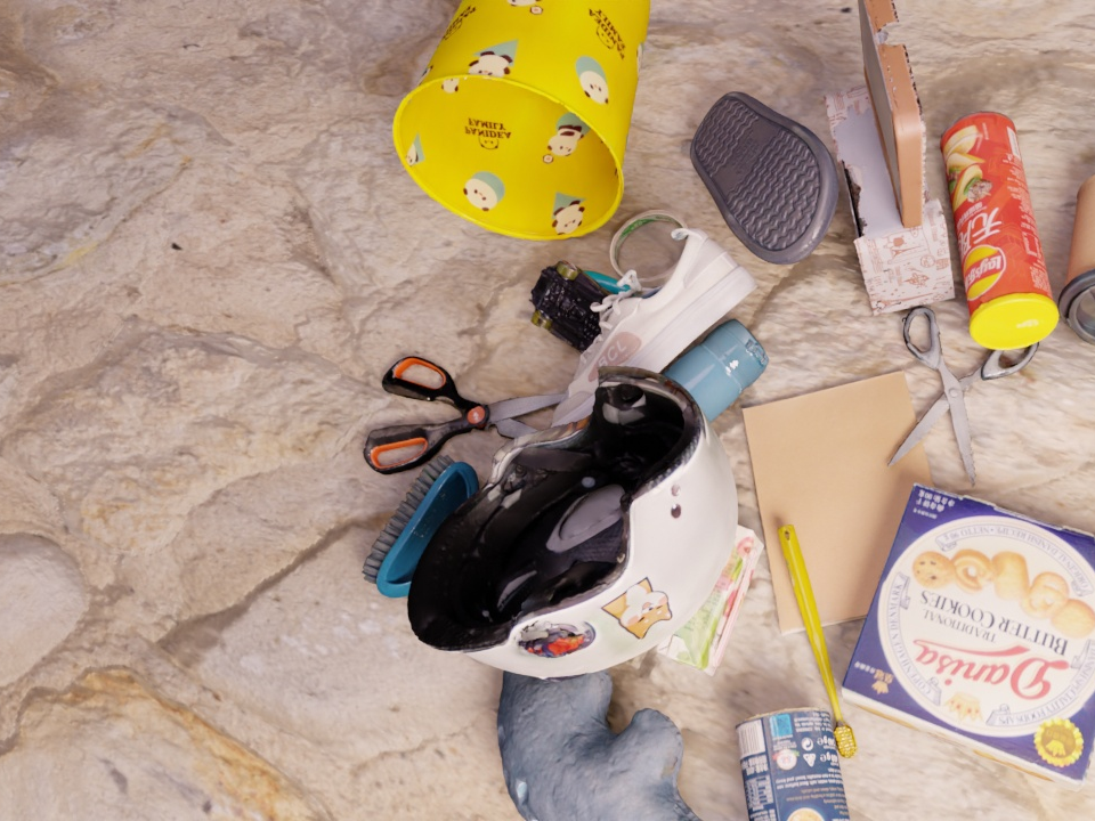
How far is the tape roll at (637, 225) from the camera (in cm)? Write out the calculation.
Edge pixels: (664, 210), (640, 283)
Physical size across the view ≈ 7.8 cm
Size in pixels = √((664 − 640)² + (283 − 210)²) = 77 px
Focal length ≈ 1050 px
Distance from the camera = focal length × physical size / size in pixels = 1050 × 7.8 / 77 = 106.4 cm
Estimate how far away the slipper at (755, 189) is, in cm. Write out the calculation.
Edge pixels: (703, 117), (823, 237)
Physical size across the view ≈ 15.8 cm
Size in pixels = √((823 − 703)² + (237 − 117)²) = 170 px
Distance from the camera = focal length × physical size / size in pixels = 1050 × 15.8 / 170 = 97.6 cm
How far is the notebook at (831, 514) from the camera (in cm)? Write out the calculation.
Edge pixels: (821, 390), (862, 618)
Physical size across the view ≈ 19.8 cm
Size in pixels = √((862 − 821)² + (618 − 390)²) = 232 px
Distance from the camera = focal length × physical size / size in pixels = 1050 × 19.8 / 232 = 89.6 cm
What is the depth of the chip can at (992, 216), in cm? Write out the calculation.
Edge pixels: (980, 111), (1018, 348)
Physical size across the view ≈ 21.0 cm
Size in pixels = √((1018 − 980)² + (348 − 111)²) = 240 px
Distance from the camera = focal length × physical size / size in pixels = 1050 × 21.0 / 240 = 91.9 cm
